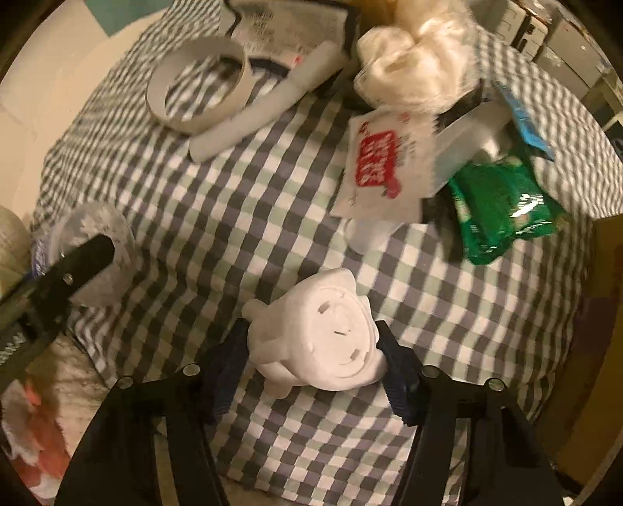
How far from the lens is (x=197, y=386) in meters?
0.067

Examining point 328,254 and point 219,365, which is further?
point 328,254

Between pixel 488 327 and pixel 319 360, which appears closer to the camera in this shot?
pixel 319 360

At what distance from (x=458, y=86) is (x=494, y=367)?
0.522 ft

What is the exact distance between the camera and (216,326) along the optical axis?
4.97 inches

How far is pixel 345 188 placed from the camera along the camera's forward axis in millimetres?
123

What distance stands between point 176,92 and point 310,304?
227 millimetres

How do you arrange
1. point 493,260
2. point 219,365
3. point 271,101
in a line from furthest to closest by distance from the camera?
1. point 271,101
2. point 493,260
3. point 219,365

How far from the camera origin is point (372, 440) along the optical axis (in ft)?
0.361

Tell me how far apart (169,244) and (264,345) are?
3.92 inches

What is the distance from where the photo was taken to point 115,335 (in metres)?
0.128

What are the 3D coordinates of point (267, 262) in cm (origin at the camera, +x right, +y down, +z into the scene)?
(-2.4, 0.1, 13.1)

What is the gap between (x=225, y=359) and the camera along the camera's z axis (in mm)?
78

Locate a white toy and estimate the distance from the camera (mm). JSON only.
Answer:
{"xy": [319, 335], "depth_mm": 81}

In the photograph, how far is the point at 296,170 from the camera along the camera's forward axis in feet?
0.453

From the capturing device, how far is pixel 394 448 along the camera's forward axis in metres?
0.107

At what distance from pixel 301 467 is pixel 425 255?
151mm

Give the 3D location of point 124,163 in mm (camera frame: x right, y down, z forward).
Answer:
(-164, -86, 150)
